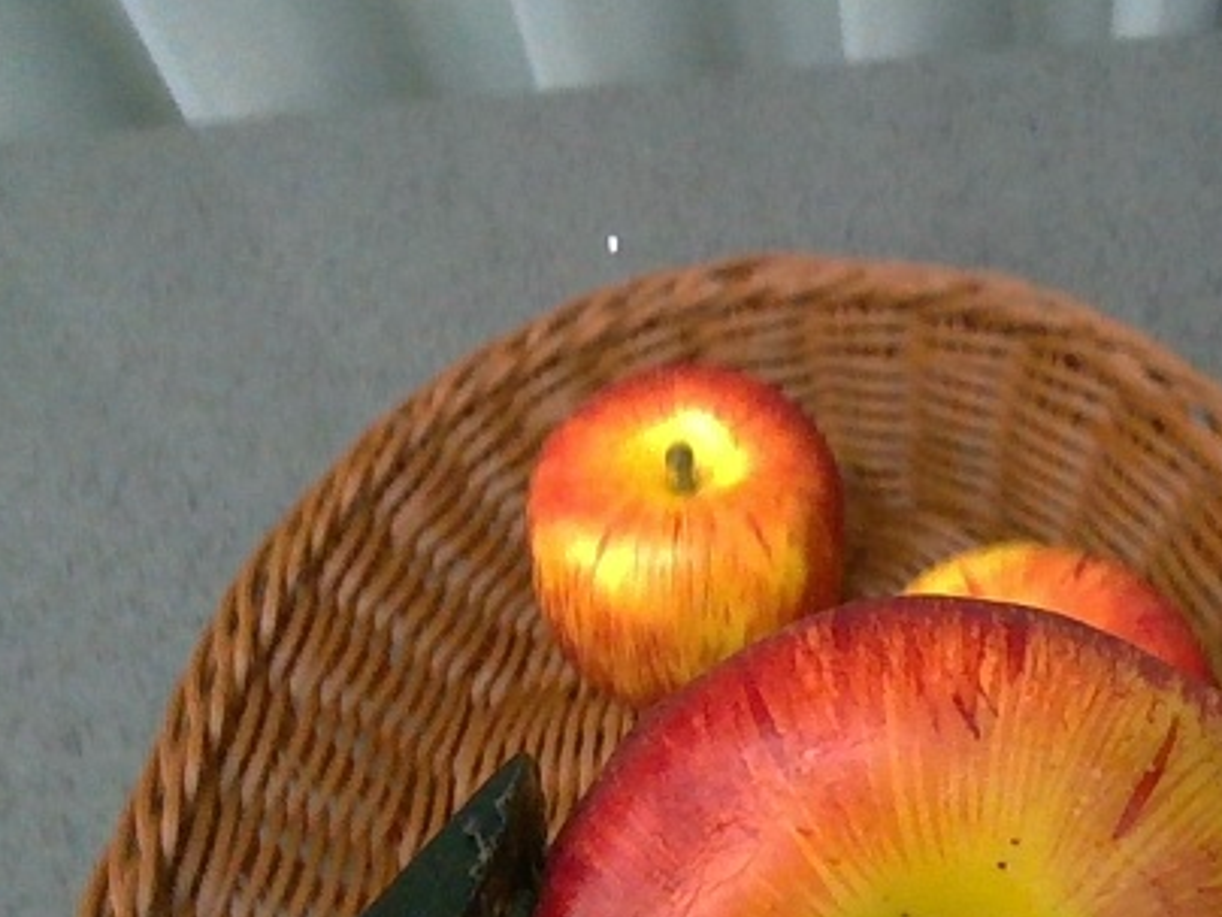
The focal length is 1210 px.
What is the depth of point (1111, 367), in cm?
27.0
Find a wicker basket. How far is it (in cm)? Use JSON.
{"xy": [376, 658], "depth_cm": 27.6}
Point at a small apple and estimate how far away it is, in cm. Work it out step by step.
Location: (685, 497)
Edge pixels: (536, 594), (820, 439)
Size in pixels = sqrt((820 - 536)^2 + (594 - 439)^2) = 324 px
Actual size ≈ 6.7 cm
Depth = focal length * actual size / size in pixels = 1210 * 6.7 / 324 = 25.0 cm
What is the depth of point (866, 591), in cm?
30.5
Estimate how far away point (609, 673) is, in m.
0.250
